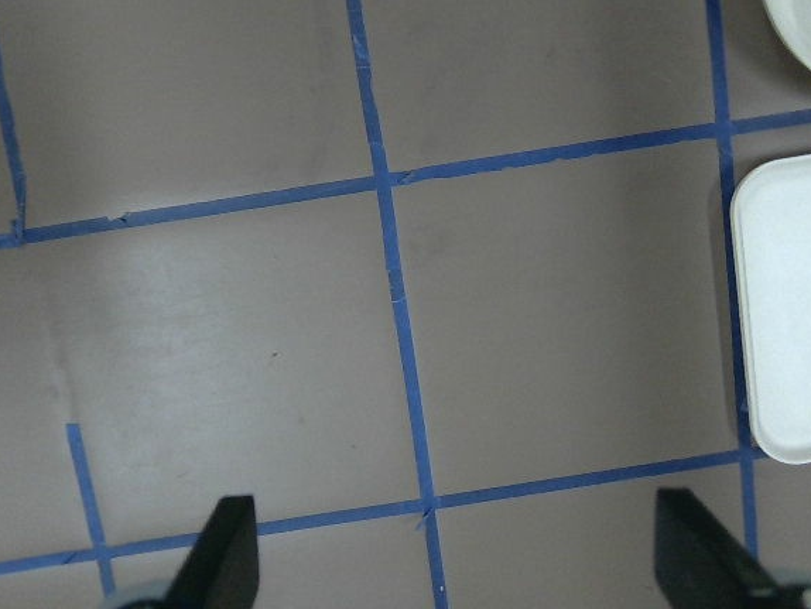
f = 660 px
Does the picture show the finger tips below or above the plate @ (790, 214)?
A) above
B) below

B)

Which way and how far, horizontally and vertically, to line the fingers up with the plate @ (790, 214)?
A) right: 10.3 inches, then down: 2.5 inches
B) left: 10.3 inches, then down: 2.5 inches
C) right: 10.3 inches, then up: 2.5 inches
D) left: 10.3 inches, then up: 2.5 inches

C)

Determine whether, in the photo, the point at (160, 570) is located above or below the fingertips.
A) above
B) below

B)

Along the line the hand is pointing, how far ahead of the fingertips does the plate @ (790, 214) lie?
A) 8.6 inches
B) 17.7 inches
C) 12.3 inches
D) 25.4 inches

C)

